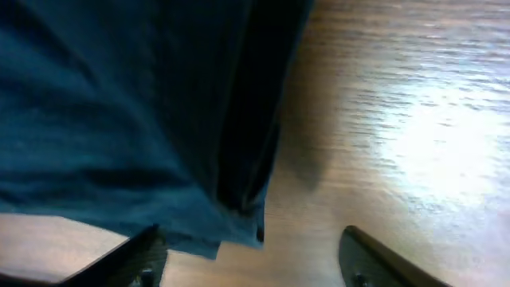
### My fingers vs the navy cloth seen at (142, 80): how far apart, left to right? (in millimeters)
left by 37

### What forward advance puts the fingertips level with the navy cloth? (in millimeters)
15

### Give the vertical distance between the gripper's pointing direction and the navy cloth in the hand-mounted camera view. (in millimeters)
up by 54

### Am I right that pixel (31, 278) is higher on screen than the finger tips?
no

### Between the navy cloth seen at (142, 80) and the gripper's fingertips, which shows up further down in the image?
the gripper's fingertips

